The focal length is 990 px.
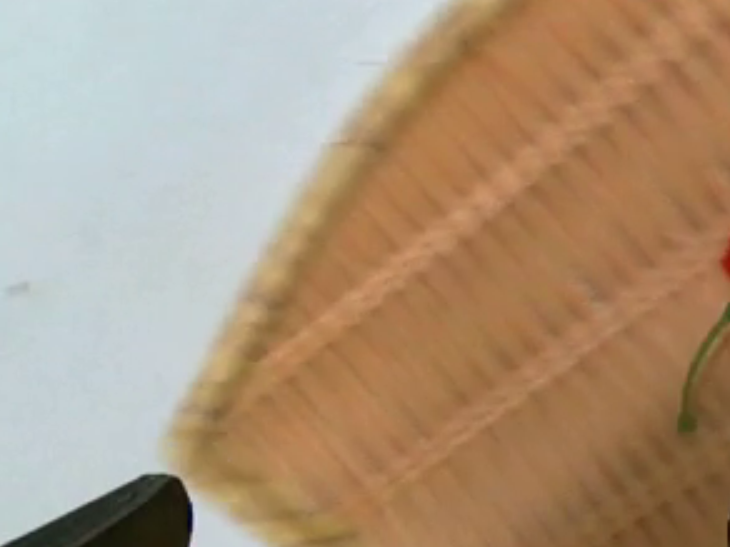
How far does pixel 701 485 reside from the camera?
8.18 inches

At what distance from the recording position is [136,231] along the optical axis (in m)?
0.289

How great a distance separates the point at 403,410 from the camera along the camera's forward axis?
0.753 ft

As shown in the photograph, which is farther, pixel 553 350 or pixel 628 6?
pixel 553 350

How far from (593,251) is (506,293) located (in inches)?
0.87

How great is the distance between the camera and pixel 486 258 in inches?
8.80

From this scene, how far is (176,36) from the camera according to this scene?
276 millimetres

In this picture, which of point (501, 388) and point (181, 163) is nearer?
point (501, 388)

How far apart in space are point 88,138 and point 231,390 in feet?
0.330

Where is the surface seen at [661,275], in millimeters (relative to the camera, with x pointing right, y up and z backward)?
(65, 0, -210)

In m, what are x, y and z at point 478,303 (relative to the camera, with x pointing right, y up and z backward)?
(0.026, -0.007, -0.225)

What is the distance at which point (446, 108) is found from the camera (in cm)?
21.8

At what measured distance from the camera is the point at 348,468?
23.1 centimetres

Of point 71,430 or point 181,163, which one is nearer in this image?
point 181,163

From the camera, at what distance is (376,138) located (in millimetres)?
221

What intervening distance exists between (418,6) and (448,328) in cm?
7.7

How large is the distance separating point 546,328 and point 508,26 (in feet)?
0.215
